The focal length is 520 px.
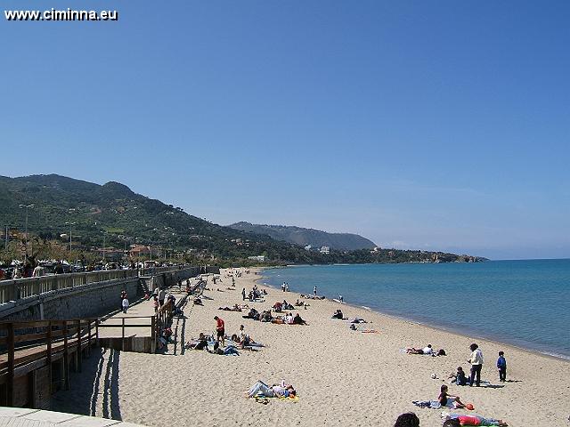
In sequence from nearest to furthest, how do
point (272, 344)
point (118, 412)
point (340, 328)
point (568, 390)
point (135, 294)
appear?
point (118, 412) < point (568, 390) < point (272, 344) < point (340, 328) < point (135, 294)

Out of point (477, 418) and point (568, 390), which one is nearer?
point (477, 418)

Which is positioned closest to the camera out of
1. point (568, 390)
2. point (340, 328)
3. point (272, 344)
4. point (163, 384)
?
point (163, 384)

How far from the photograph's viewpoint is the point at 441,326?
33656 millimetres

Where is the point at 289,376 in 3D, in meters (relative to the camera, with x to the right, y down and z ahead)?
(0.12, 4.78, 15.33)

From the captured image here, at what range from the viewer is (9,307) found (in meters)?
12.5

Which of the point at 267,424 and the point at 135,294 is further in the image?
the point at 135,294

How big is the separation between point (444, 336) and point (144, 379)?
19.5m

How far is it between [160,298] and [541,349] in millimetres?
19560

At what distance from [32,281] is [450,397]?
11982 millimetres

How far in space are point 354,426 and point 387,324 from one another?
72.5 ft

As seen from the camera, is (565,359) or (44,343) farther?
(565,359)

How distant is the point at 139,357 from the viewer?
15.1m

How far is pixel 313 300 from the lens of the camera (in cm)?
5109

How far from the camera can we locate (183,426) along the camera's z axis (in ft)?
33.3

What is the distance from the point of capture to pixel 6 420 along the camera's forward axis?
171 inches

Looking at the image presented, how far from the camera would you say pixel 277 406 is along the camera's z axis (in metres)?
11.9

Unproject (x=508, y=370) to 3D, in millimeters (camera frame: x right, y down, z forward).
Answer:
(8147, 5740, 19156)

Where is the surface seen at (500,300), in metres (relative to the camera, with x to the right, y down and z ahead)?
(22.24, 8.98, 54.25)

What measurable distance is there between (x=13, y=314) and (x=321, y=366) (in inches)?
375

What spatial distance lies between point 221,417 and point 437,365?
10.8 m

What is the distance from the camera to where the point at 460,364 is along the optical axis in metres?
19.8

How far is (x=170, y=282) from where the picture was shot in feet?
186
